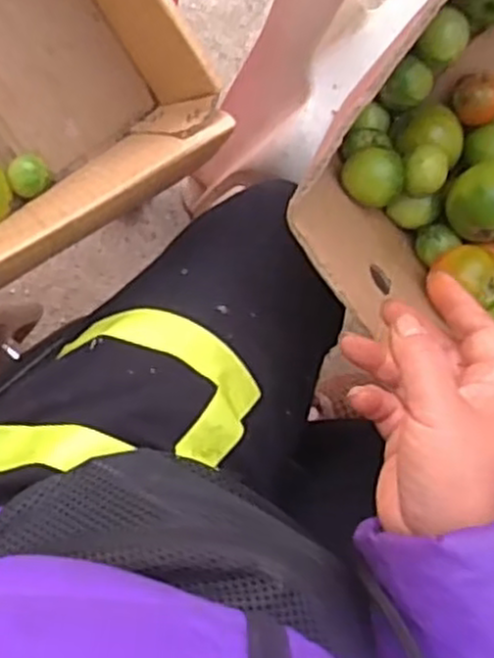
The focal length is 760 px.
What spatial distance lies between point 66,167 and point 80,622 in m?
0.43

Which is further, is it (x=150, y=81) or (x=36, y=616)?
(x=150, y=81)

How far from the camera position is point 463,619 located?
12.03 inches

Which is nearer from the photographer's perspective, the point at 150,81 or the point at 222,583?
the point at 222,583

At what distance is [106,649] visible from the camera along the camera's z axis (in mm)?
197

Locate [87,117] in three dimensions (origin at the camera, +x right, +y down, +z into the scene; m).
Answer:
(-0.120, -0.160, 0.570)

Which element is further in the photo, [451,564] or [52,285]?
[52,285]

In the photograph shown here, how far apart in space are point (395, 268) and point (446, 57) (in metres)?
0.16

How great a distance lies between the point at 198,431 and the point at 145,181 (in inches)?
6.10

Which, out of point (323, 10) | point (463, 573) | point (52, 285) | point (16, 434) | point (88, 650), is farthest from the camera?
point (52, 285)

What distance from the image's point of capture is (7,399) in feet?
1.56

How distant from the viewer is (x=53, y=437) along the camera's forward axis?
0.45 meters

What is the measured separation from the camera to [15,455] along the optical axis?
44.3cm

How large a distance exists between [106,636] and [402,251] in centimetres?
39.7

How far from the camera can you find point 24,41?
54.6cm

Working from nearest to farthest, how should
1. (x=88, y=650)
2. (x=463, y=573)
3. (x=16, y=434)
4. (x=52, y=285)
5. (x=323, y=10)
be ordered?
(x=88, y=650)
(x=463, y=573)
(x=16, y=434)
(x=323, y=10)
(x=52, y=285)

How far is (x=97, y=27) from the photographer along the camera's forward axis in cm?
55.4

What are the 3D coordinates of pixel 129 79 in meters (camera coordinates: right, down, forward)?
(-0.088, -0.187, 0.567)

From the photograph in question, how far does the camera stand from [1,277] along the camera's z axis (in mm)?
438

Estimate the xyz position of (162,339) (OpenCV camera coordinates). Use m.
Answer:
(-0.054, 0.006, 0.477)

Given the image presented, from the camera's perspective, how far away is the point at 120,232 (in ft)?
3.29

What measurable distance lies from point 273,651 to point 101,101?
0.45 metres

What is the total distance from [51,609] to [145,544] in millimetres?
127
